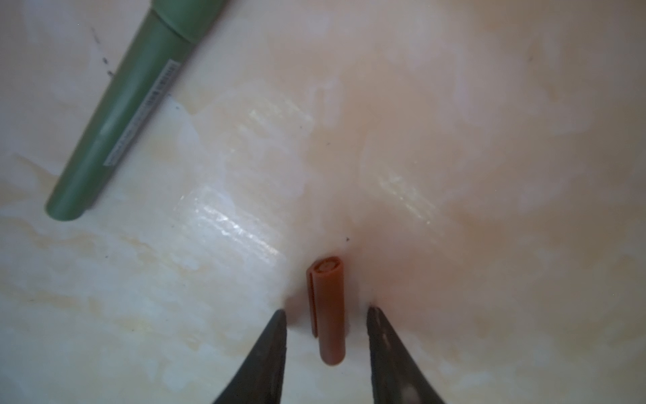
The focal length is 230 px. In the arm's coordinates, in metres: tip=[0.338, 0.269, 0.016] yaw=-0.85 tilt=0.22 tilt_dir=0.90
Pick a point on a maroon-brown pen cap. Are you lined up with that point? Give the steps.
Maroon-brown pen cap: pixel (326, 283)
Spot straight below the gripper: (325, 323)
Offset right in the image ≈ 0.001 m
Offset up in the image ≈ 0.022 m
Image right, in the arm's axes = (cos(yaw), sin(yaw)) = (cos(-0.85), sin(-0.85)) = (0.660, -0.751)
Image up, in the arm's axes = (-sin(yaw), cos(yaw)) = (0.751, 0.660)
Move = offset right · image right + offset up · image up = 0.001 · (0.660, -0.751) + 0.022 · (0.751, 0.660) = (0.017, 0.014) m
Goal = tip + move = (0.338, 0.269) + (0.017, 0.014) = (0.355, 0.283) m
Length of the move = √(0.017² + 0.014²) = 0.022 m
Lined up (within 0.02 m)? 0.022 ≥ 0.02, so no
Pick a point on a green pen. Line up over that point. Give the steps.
Green pen: pixel (118, 115)
Spot straight below the gripper: (325, 323)
Offset right in the image ≈ -0.067 m
Offset up in the image ≈ 0.078 m
Image right, in the arm's axes = (cos(yaw), sin(yaw)) = (cos(-0.85), sin(-0.85)) = (0.660, -0.751)
Image up, in the arm's axes = (-sin(yaw), cos(yaw)) = (0.751, 0.660)
Move = offset right · image right + offset up · image up = -0.067 · (0.660, -0.751) + 0.078 · (0.751, 0.660) = (0.014, 0.102) m
Goal = tip + move = (0.338, 0.269) + (0.014, 0.102) = (0.352, 0.371) m
Length of the move = √(0.014² + 0.102²) = 0.103 m
Lined up before the move (within 0.02 m)? 0.103 ≥ 0.02, so no
